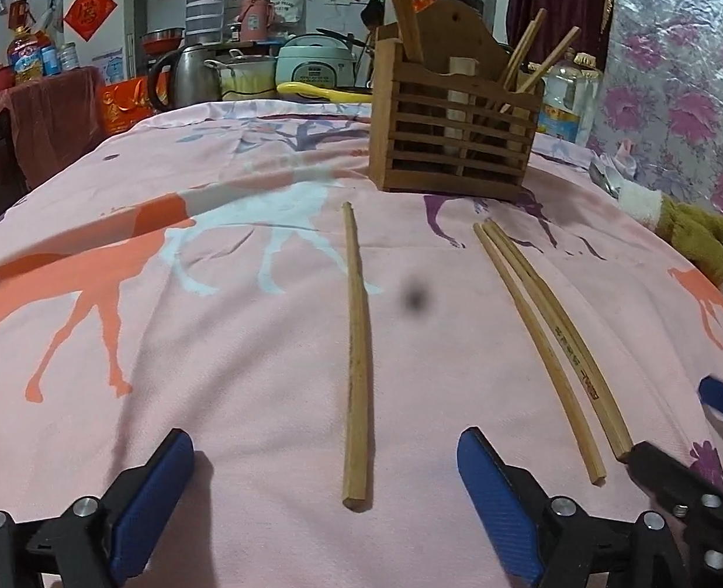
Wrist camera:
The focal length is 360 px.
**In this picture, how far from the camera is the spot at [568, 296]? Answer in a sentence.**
Looking through the camera, the spot at [568, 296] is about 8.3 in away.

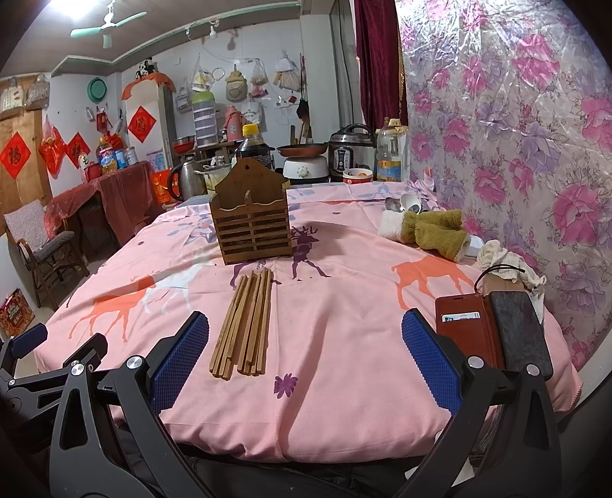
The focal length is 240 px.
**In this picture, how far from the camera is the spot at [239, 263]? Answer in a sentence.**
Looking through the camera, the spot at [239, 263] is about 18.1 in away.

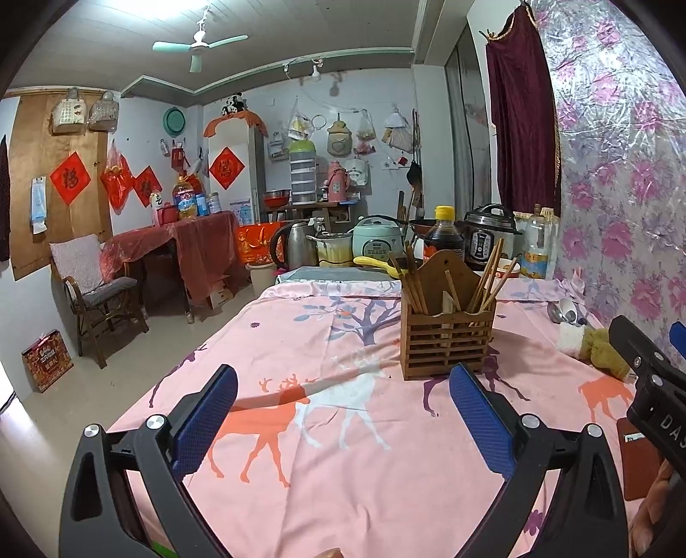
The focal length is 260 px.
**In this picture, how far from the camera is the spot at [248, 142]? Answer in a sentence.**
Looking through the camera, the spot at [248, 142] is about 84.2 in away.

